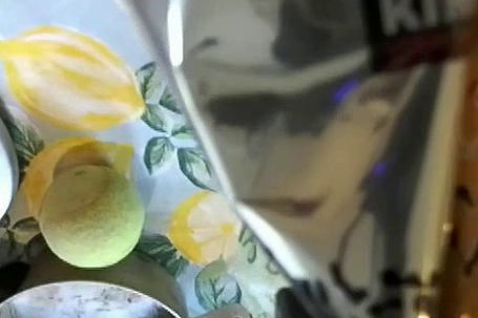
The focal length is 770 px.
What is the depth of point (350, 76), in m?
0.117
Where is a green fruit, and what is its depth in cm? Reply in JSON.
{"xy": [91, 217], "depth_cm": 47.3}
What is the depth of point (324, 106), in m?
0.119
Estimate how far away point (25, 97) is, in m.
0.484
